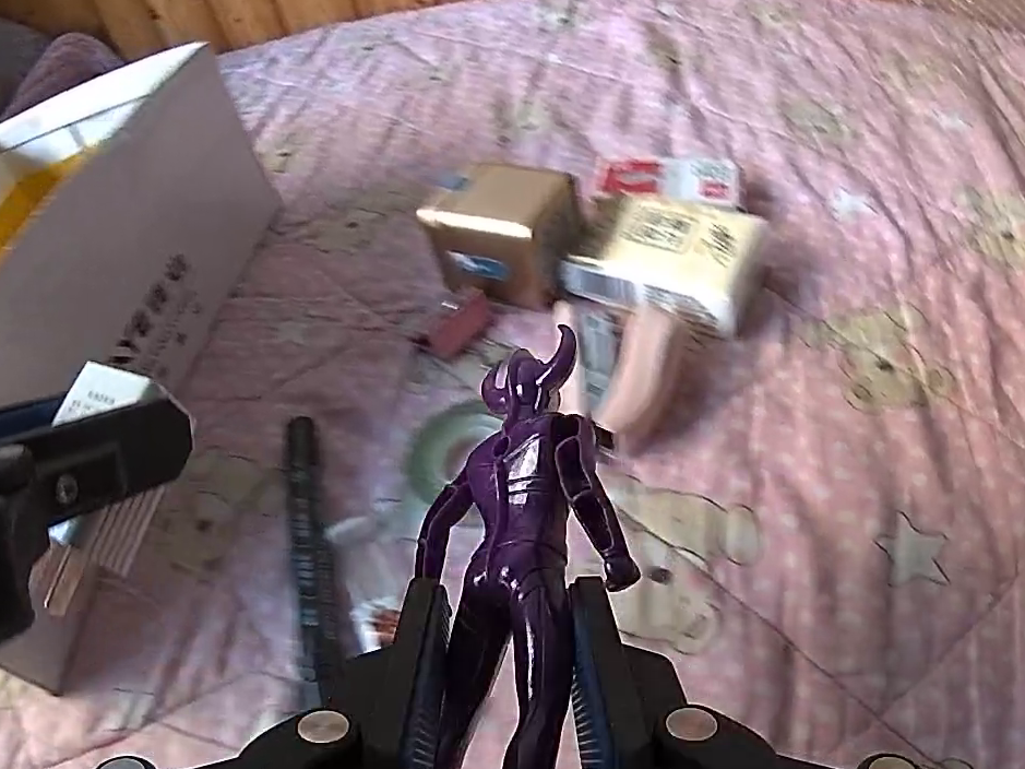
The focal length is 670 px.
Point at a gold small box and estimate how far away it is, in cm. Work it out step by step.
Location: (500, 227)
Edges: (419, 208), (570, 247)
Apparent size = sqrt((570 - 419)^2 + (247 - 208)^2) = 156 px
Actual size: about 6.6 cm
Distance = focal length * actual size / apparent size = 670 * 6.6 / 156 = 28.3 cm
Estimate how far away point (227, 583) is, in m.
0.235
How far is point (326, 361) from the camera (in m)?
0.295
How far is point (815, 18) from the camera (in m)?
0.433
